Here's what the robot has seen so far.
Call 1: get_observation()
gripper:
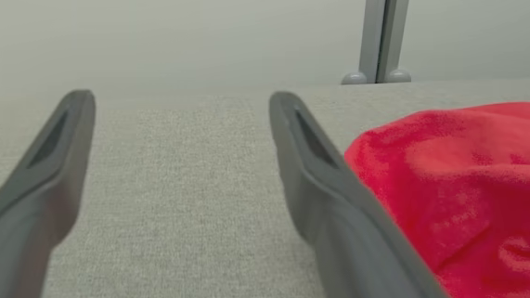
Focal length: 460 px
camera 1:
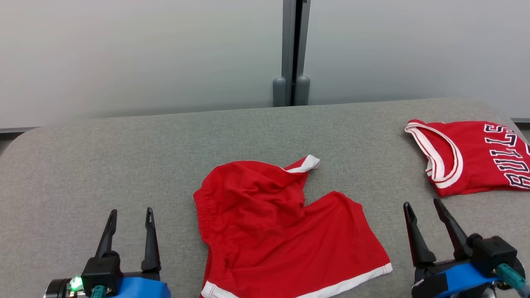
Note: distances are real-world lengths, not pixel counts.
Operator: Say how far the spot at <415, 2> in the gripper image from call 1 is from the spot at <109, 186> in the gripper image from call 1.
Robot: ~0.585m
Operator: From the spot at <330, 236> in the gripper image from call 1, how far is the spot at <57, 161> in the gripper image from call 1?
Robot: ~0.048m
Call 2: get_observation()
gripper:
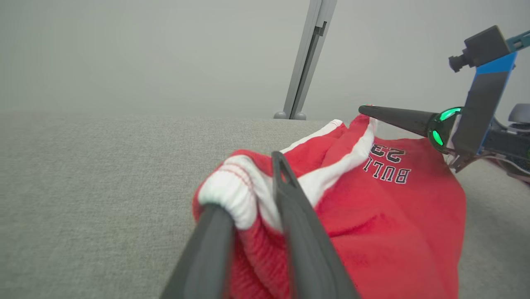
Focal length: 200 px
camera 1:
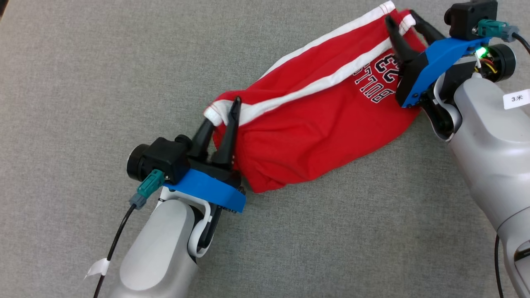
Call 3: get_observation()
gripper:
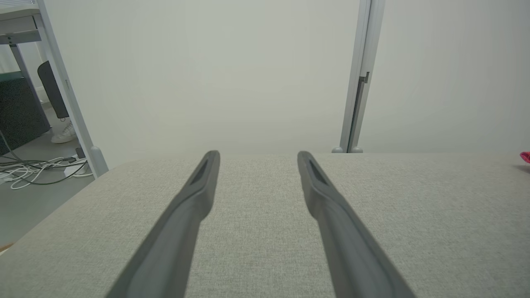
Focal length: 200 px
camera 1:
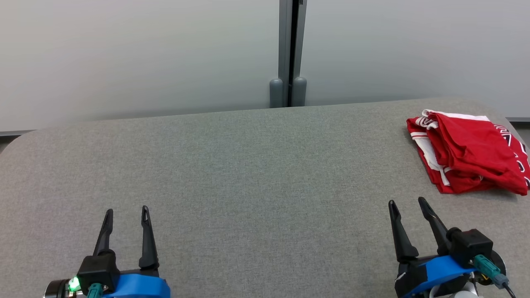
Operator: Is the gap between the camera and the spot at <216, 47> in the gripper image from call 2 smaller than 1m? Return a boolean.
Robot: true
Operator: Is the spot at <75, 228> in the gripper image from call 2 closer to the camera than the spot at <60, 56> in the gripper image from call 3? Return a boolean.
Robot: true
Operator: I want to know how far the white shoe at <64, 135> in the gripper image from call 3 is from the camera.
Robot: ~1.749m
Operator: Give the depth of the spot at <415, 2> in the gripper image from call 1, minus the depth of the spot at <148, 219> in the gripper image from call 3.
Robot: 0.437m
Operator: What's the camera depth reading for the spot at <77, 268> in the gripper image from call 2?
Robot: ~0.124m
